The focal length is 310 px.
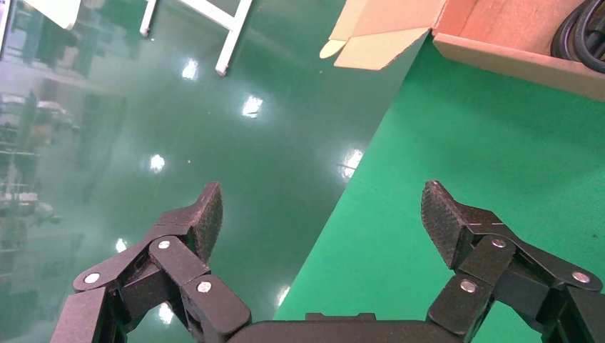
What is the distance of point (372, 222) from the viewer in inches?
13.88

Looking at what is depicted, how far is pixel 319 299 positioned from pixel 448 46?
31.8 centimetres

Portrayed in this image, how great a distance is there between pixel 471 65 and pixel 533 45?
47 millimetres

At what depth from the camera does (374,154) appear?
0.350 metres

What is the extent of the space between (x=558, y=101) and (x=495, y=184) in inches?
3.20

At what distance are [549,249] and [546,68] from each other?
0.465 feet

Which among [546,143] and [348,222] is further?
[348,222]

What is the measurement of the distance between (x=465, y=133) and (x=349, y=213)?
0.153 metres

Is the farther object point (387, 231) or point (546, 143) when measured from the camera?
point (387, 231)

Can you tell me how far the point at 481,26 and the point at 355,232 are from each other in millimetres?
243

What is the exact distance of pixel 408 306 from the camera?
0.328m

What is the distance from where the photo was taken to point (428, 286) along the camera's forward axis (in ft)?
1.029

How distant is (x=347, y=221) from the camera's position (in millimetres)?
375

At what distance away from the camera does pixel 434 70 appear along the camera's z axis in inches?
12.10

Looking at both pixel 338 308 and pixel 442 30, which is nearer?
pixel 442 30

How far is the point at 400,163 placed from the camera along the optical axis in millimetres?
330

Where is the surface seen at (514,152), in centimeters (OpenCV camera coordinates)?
(18.3, -2.0, 26.6)

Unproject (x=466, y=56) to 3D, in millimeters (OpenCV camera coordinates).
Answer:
(139, -101, 261)

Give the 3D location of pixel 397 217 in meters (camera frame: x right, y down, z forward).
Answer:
(0.101, 0.045, 0.333)

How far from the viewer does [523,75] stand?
0.821 feet

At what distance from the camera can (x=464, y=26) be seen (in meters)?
0.290
